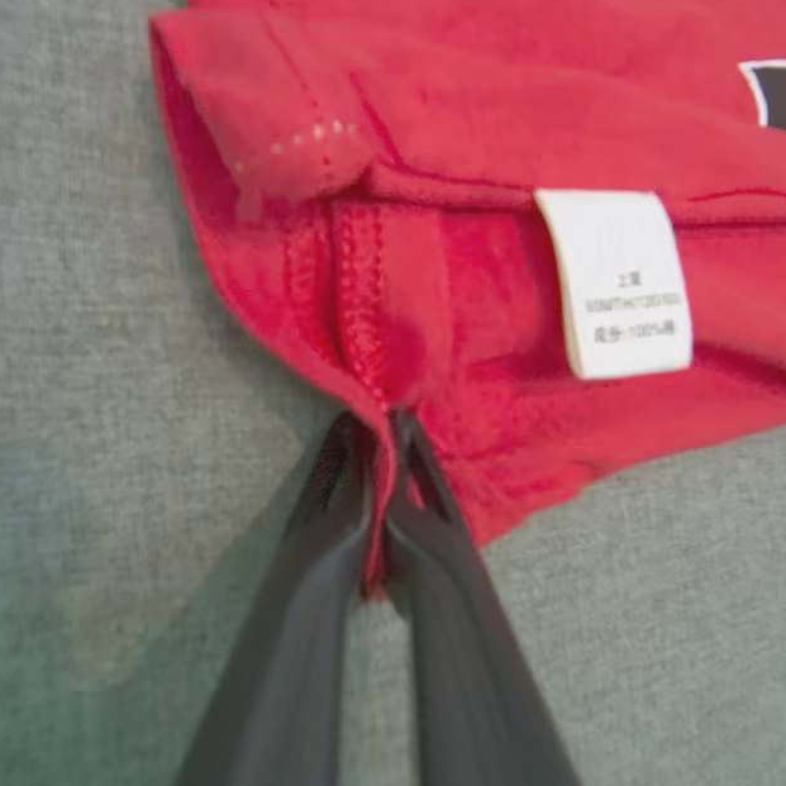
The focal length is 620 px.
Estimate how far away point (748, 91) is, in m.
0.152
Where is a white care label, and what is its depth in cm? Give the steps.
Position in the image: (629, 330)
Edge pixels: (600, 191), (637, 375)
Apparent size = sqrt((637 - 600)^2 + (375 - 191)^2) = 188 px
True size ≈ 3.2 cm
Depth = focal length * true size / apparent size = 620 * 3.2 / 188 = 10.6 cm
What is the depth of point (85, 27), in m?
0.089
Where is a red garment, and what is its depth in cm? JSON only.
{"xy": [393, 93], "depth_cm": 9.0}
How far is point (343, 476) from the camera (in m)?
0.089
